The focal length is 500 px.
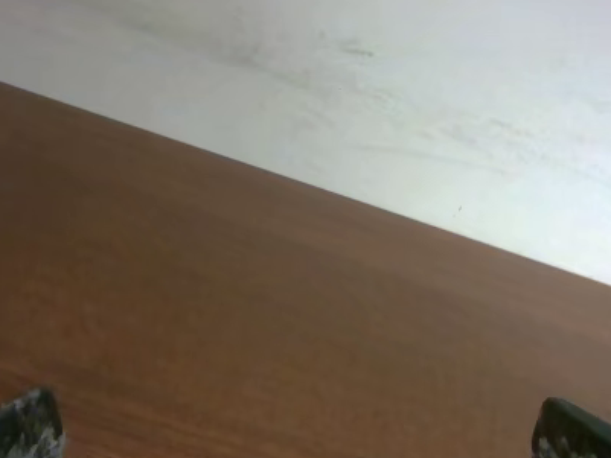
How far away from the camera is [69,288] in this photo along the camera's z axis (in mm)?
348

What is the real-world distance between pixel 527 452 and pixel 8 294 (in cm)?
37.0

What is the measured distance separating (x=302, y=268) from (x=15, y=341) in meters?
0.237

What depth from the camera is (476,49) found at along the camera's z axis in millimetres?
532

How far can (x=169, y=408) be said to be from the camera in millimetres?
287

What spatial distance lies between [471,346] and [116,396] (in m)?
0.292

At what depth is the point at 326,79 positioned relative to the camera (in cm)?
57.0

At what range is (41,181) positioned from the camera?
17.93 inches

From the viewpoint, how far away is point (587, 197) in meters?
0.583

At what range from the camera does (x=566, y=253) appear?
0.618 metres

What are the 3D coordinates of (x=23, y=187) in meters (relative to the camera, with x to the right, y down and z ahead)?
(-0.251, -0.036, 0.440)

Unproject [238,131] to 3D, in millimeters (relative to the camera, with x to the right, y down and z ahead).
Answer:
(-82, -120, 613)

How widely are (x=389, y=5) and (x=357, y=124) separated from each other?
130mm

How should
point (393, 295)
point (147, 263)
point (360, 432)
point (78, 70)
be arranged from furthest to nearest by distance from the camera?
point (78, 70)
point (393, 295)
point (147, 263)
point (360, 432)

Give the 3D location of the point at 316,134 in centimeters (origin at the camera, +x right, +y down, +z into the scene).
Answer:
(1.3, -11.3, 60.0)

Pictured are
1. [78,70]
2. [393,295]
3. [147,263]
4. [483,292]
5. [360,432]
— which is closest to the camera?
[360,432]

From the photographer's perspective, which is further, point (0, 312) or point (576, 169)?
point (576, 169)

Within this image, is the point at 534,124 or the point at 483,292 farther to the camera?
the point at 534,124

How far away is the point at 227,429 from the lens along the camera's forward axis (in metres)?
0.285

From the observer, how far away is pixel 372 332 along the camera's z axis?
40.4cm

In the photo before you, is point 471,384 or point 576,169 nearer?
point 471,384

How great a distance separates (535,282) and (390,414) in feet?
1.056

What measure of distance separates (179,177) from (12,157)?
0.521 feet
